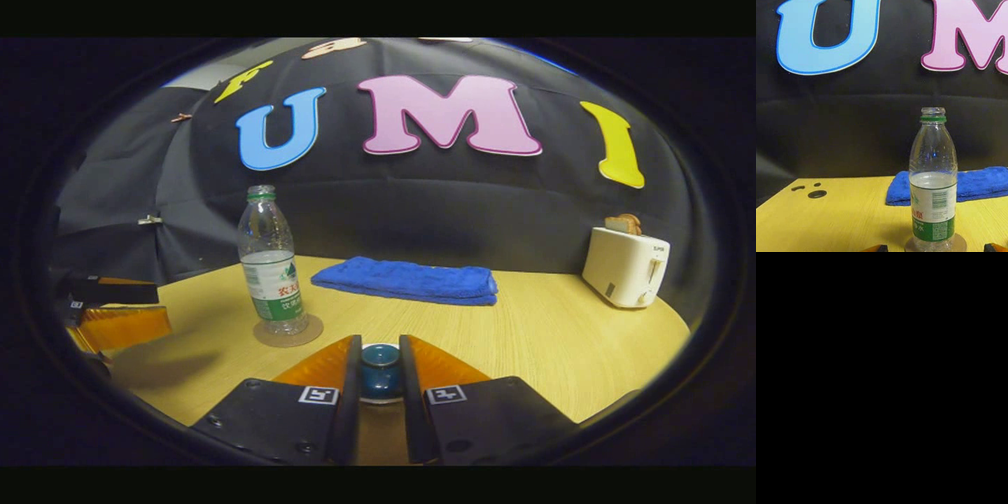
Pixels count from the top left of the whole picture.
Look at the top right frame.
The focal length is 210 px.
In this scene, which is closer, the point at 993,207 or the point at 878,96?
the point at 993,207

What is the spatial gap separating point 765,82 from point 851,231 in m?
0.478

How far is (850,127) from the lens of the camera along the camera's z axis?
0.514 meters

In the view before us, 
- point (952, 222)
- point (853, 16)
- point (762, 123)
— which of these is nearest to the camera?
point (952, 222)

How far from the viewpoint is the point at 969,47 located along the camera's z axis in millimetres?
442

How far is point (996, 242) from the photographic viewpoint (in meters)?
0.214

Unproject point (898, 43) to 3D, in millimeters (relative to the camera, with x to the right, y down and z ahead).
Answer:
(29, -226, 454)

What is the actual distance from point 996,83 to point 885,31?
31.9 centimetres

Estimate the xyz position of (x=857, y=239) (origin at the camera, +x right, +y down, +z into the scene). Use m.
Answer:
(-0.049, 0.202, 0.281)

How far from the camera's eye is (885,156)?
1.752ft

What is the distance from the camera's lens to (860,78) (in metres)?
0.479

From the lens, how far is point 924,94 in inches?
18.92

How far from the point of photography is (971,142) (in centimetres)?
50.7

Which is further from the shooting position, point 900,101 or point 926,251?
point 900,101

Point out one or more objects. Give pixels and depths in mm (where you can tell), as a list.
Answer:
- folded blue towel (963,184): 417 mm
- clear water bottle (934,188)

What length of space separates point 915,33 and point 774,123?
45.1 centimetres

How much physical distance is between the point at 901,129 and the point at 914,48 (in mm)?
229

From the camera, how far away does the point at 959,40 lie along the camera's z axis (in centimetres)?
44.2
